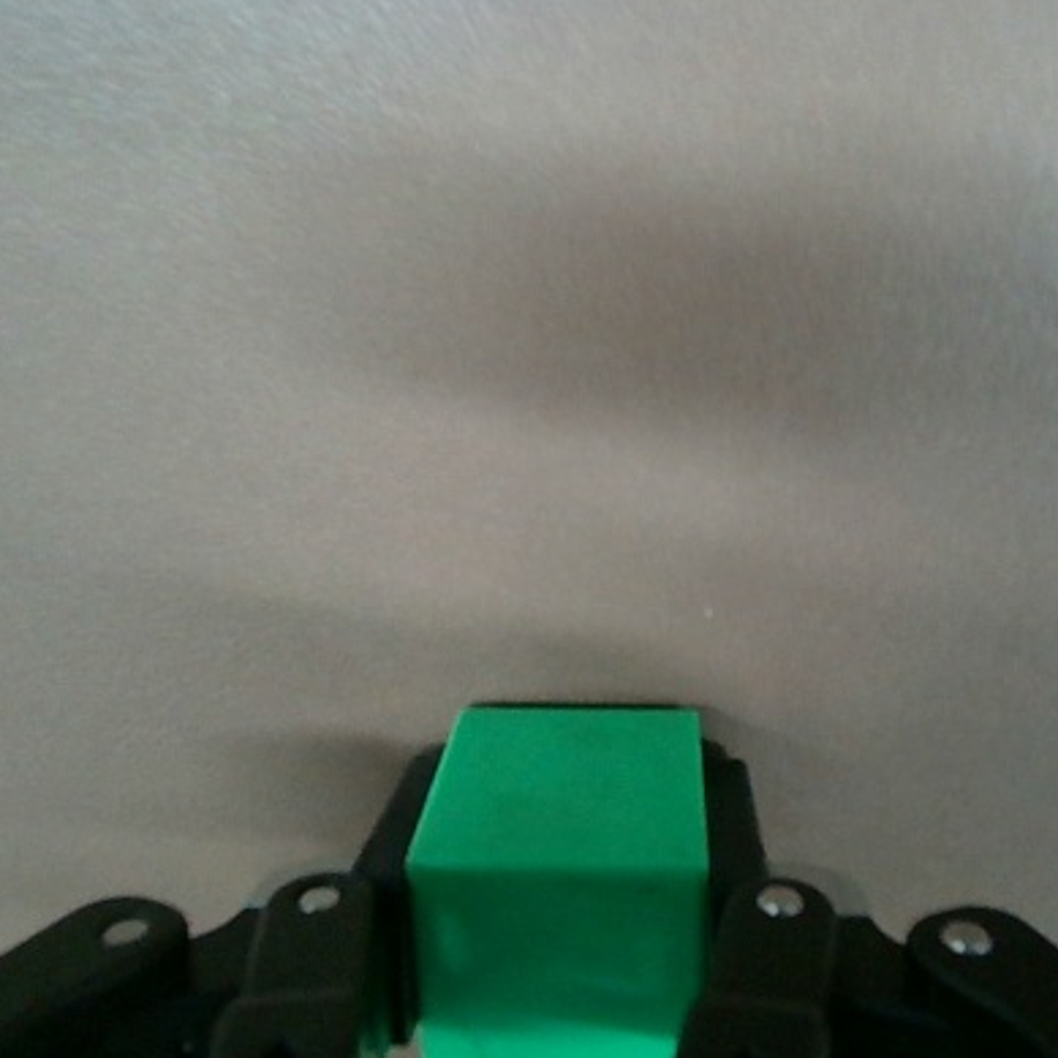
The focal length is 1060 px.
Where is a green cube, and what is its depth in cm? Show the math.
Position in the image: (561, 917)
Edge pixels: (409, 902), (708, 902)
Span in pixels = 708 - 409 = 299 px
Real span ~ 3.4 cm
Depth = focal length * real span / span in pixels = 1060 * 3.4 / 299 = 12.1 cm
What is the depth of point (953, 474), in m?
0.137
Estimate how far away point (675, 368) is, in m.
0.134
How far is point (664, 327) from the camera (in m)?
0.132
